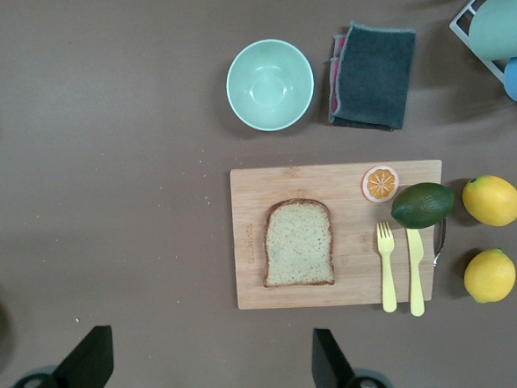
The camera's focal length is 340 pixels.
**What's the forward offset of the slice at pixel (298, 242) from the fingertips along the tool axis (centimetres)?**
38.6 cm

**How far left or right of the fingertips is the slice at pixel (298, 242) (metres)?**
Right 0.113 m

